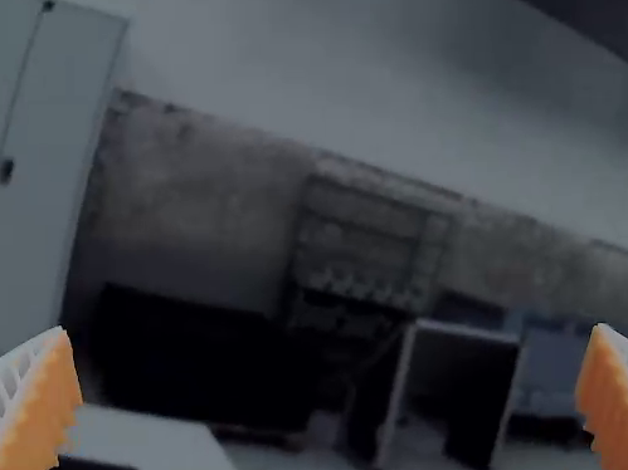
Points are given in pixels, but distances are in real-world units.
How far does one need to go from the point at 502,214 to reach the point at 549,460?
5.798 ft

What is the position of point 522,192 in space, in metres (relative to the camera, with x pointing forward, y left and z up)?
(4.846, -1.508, 0.306)

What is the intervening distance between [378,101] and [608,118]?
2099 millimetres

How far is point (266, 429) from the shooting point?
3470mm

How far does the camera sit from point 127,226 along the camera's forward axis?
3890 millimetres

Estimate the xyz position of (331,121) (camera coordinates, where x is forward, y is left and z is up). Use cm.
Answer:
(425.6, -10.8, 70.0)

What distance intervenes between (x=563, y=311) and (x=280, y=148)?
2560 millimetres

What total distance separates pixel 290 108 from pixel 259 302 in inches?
46.94

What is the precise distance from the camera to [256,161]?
4.135 metres

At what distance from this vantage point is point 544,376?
4555 mm

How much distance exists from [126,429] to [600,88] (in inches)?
194.94

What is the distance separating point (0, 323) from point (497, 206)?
3.347 meters

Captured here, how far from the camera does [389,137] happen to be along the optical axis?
4.418 m

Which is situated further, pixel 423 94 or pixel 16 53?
pixel 423 94

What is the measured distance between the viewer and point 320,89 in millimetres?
4191

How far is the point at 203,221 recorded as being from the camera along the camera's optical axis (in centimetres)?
406.1

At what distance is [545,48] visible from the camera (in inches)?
187.91

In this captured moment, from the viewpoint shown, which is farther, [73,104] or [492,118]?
[492,118]

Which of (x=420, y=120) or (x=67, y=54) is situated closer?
(x=67, y=54)

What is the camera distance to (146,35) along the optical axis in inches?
146.58

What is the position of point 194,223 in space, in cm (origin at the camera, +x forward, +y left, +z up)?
(404.3, 69.9, 7.0)
